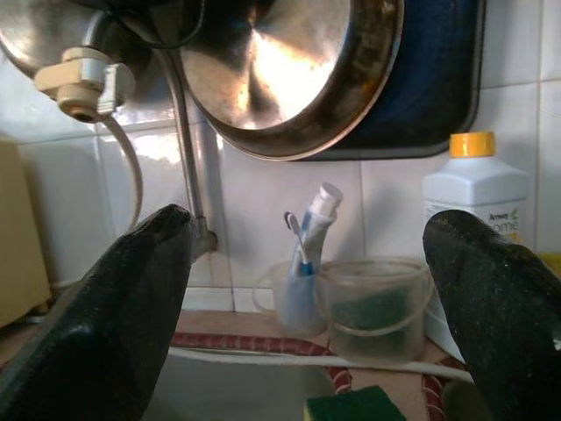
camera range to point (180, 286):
9 cm.
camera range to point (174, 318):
8 cm.
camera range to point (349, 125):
38 cm.
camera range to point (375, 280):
35 cm.
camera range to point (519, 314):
6 cm.
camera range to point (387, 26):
34 cm.
